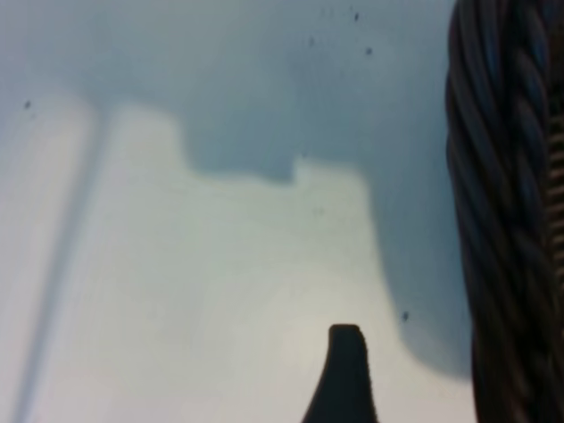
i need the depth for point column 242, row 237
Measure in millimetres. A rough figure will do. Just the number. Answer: 208
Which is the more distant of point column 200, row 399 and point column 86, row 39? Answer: point column 200, row 399
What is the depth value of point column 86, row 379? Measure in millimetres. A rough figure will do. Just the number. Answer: 213
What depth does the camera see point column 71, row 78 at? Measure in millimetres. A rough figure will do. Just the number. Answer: 192
